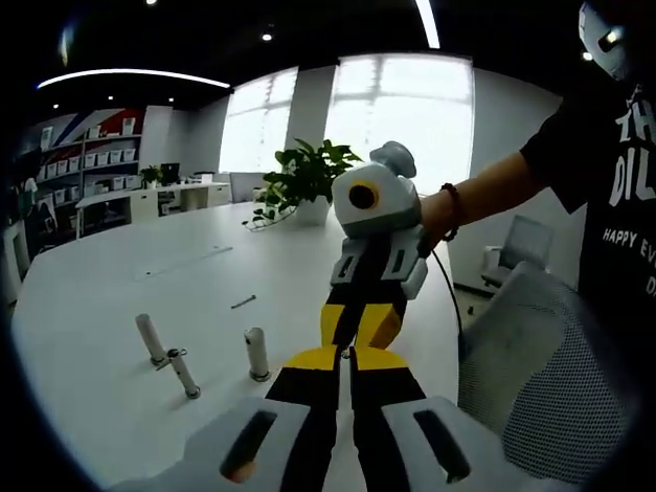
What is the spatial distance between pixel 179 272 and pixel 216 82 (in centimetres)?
439.9

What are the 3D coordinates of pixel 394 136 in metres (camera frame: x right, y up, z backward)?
(0.751, 1.256, -2.237)

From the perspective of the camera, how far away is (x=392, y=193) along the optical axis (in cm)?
17.4

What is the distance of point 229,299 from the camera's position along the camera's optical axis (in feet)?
1.131

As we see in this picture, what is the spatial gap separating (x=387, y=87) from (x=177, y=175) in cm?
346.3

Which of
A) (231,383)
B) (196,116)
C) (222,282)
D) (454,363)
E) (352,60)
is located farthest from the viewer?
(196,116)

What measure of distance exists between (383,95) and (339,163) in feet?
6.870

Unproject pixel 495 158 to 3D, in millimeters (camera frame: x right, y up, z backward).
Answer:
(1726, 926, -1690)

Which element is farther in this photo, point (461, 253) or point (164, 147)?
point (164, 147)

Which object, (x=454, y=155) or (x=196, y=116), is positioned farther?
(x=196, y=116)

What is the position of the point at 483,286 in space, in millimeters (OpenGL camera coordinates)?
(1702, -440, -1968)

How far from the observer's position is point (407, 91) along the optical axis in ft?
6.648

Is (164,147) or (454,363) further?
(164,147)

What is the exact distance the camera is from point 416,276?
0.157 metres

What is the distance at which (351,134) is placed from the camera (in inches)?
97.64

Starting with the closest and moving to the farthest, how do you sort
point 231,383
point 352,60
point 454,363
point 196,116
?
1. point 231,383
2. point 454,363
3. point 352,60
4. point 196,116

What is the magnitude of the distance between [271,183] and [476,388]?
34.61 inches

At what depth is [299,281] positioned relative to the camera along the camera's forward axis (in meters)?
0.445

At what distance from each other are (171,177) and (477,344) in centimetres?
407.9

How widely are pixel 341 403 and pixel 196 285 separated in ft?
1.099

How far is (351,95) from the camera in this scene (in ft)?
7.760

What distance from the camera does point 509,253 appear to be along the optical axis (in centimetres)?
150.0

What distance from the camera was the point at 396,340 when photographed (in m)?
0.293
